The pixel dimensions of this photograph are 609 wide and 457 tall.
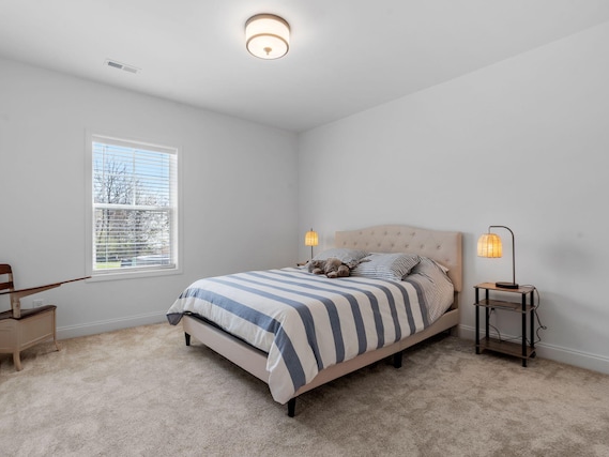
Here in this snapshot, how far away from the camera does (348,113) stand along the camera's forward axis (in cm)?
449

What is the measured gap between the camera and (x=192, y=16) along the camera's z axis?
2.42 meters

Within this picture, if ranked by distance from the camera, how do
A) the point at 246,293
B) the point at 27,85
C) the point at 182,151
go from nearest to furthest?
the point at 246,293, the point at 27,85, the point at 182,151

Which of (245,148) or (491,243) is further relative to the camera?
(245,148)

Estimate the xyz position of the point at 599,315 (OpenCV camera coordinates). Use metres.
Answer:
(2.32, 0.68, 2.64)

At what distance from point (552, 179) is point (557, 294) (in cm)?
99

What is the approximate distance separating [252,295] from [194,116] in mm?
2796

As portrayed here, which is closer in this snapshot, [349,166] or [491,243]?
[491,243]

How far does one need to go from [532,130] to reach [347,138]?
219 centimetres

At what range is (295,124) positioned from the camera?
4927mm

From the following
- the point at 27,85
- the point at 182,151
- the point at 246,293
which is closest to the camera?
the point at 246,293

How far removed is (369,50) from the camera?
2.91 metres

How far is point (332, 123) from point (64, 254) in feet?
12.1

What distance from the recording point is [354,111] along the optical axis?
4410 mm

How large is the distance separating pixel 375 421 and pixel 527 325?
194cm

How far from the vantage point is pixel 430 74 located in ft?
11.0

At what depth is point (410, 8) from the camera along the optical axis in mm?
2359

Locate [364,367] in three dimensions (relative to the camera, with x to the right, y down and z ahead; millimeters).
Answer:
(479, 1121, 2660)

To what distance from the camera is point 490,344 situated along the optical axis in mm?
2952

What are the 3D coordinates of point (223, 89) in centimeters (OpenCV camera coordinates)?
(-92, -157, 368)

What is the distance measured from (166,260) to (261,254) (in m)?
1.37

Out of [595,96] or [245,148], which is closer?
[595,96]

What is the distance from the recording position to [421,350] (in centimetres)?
304
